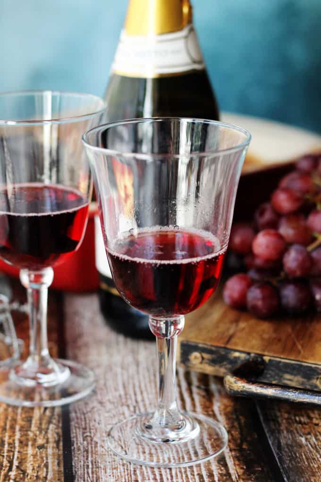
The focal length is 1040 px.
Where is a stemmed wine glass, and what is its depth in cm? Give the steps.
Location: (167, 255)
Opposite edges: (167, 117), (167, 464)
Size in the image = 464 - 117 = 347 px
Real size ≈ 17.0 cm
Distance = focal length · real size / size in the image = 1040 · 17.0 / 347 = 51.0 cm
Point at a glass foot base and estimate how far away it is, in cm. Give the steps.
Location: (170, 448)
Opposite edges: (108, 443), (226, 441)
Size in the image = √((226 - 108)² + (443 - 441)²) = 118 px
Real size ≈ 6.1 cm
Distance = focal length · real size / size in the image = 1040 · 6.1 / 118 = 53.8 cm
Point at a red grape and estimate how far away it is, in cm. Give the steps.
Location: (262, 300)
Opposite edges: (260, 282), (265, 317)
Size in the image = √((265 - 260)² + (317 - 282)²) = 35 px
Real size ≈ 2.1 cm
Distance = focal length · real size / size in the image = 1040 · 2.1 / 35 = 62.4 cm
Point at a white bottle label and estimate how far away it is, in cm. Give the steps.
Location: (157, 54)
Opposite edges: (114, 59), (200, 49)
Size in the image = √((200 - 114)² + (59 - 49)²) = 87 px
Real size ≈ 5.6 cm
Distance = focal length · real size / size in the image = 1040 · 5.6 / 87 = 66.9 cm
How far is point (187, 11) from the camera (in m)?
0.677
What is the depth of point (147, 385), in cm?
59.4
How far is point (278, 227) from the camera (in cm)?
64.5
